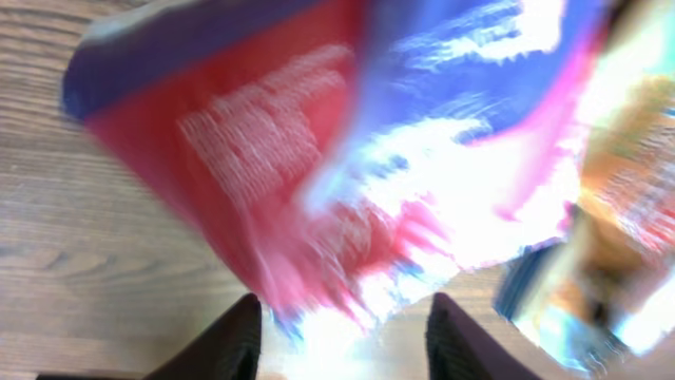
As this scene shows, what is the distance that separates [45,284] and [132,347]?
101 mm

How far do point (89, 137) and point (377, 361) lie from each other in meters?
0.285

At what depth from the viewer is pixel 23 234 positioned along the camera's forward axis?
0.716ft

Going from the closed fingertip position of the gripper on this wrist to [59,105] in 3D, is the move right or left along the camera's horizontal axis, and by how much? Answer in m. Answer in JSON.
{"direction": "left", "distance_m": 0.131}

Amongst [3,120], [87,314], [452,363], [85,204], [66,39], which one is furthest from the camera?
[87,314]

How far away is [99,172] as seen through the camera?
0.185m

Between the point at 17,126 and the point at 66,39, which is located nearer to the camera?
the point at 66,39

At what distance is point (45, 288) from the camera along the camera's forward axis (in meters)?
0.256

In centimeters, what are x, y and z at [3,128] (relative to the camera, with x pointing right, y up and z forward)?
(-16.7, 3.1, 16.9)

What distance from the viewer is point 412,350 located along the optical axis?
303 millimetres

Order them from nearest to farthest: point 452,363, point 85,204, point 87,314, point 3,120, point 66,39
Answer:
point 452,363 → point 66,39 → point 3,120 → point 85,204 → point 87,314

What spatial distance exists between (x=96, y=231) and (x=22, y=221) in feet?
0.142

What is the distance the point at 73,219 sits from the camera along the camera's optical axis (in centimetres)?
20.8

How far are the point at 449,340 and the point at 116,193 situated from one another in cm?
19.6

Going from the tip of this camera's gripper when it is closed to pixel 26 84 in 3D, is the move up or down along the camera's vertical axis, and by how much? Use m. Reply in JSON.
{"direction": "up", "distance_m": 0.082}

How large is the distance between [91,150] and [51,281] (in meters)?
0.143

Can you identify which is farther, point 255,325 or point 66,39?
point 66,39

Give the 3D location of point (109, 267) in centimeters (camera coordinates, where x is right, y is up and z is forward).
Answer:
(-16.2, -5.3, 23.8)

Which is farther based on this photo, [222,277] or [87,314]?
[87,314]

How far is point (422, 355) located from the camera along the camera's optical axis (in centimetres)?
30.7

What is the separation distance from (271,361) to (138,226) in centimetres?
18.7

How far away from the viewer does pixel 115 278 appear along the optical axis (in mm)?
246

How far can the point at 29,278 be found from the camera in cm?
24.8

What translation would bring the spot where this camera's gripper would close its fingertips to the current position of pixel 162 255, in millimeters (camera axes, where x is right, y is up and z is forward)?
(-118, -10, 134)

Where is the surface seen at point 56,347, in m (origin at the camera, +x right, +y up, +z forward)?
(-0.265, -0.147, 0.318)

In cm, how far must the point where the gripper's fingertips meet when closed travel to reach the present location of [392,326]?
20.3

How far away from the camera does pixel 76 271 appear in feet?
0.795
